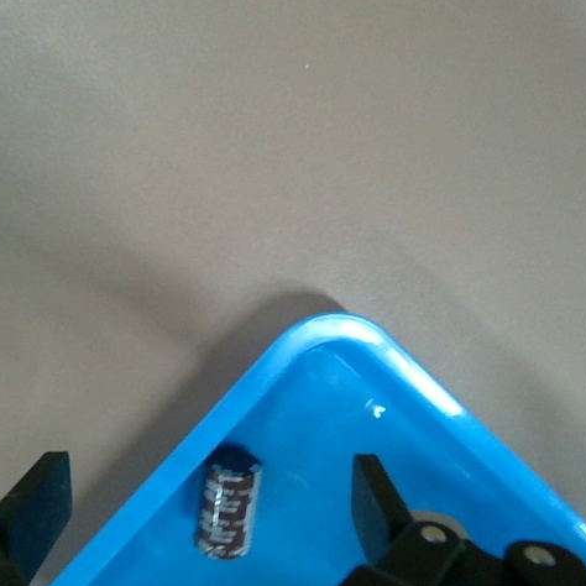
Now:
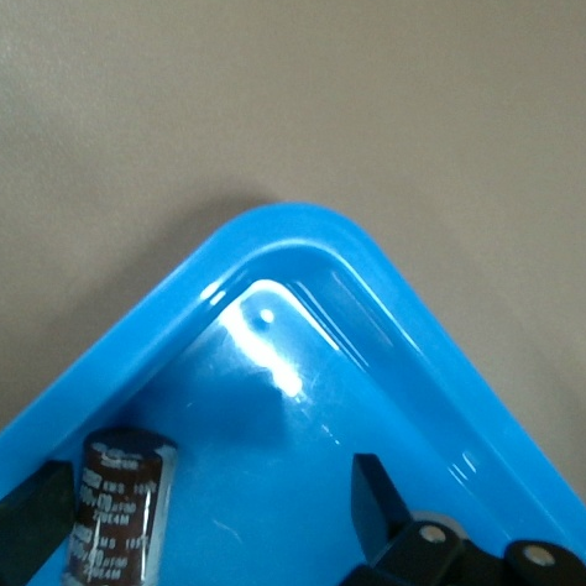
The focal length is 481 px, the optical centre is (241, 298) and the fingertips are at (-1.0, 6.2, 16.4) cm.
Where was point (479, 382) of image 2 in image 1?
[465, 415]
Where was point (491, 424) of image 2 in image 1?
[475, 441]
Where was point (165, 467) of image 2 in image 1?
[255, 478]
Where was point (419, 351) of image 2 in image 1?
[422, 398]
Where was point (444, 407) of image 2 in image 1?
[443, 430]
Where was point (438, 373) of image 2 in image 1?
[436, 412]
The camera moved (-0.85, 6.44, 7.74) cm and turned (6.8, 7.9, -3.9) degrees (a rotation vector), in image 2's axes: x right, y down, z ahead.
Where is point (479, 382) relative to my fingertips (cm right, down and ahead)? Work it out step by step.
In image 1: (465, 415)
Lens distortion: small
With the camera's turn undone = (465, 415) rotated by (-6.8, -7.9, 3.9) degrees = (385, 482)
Shift in y = 482 - 382 = 100 px
Pixels from centre = 482 - 298 = 184 px
Depth = (focal length * move down - pixels from centre * move ahead) / shift = (481 * 6.44 - 184 * 7.74) / 100 = (3097.64 - 1424.16) / 100 = 1673.48 / 100 = 16.7 cm
Right of the camera = (x - centre x) * depth / focal length = (479 - 241) * 16.7 / 481 = 8.3 cm
Down from the camera = (y - centre y) * depth / focal length = (382 - 298) * 16.7 / 481 = 2.9 cm
From the fingertips = (right, down, depth) - fingertips = (8.3, 2.9, 16.7) - (-1.0, 6.2, 16.4) = (9.3, -3.3, 0.3) cm
If I closed now, would that point be between the fingertips? no
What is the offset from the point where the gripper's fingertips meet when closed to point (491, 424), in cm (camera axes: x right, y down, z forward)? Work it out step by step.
In image 1: (475, 441)
Lens distortion: small
With the camera's turn undone = (475, 441) rotated by (-6.8, -7.9, 3.9) degrees = (394, 509)
Shift in x = 394 - 491 = -97 px
Pixels from centre = 394 - 241 = 153 px
Depth = (focal length * move right - pixels from centre * move ahead) / shift = (481 * (-0.85) - 153 * 7.74) / (-97) = (-408.85 - 1184.22) / (-97) = -1593.07 / (-97) = 16.4 cm
Right of the camera = (x - centre x) * depth / focal length = (491 - 241) * 16.4 / 481 = 8.5 cm
Down from the camera = (y - centre y) * depth / focal length = (424 - 298) * 16.4 / 481 = 4.3 cm
From the fingertips = (right, down, depth) - fingertips = (8.5, 4.3, 16.4) - (-1.0, 6.2, 16.4) = (9.5, -1.9, 0.0) cm
If I closed now, would that point be between the fingertips? no
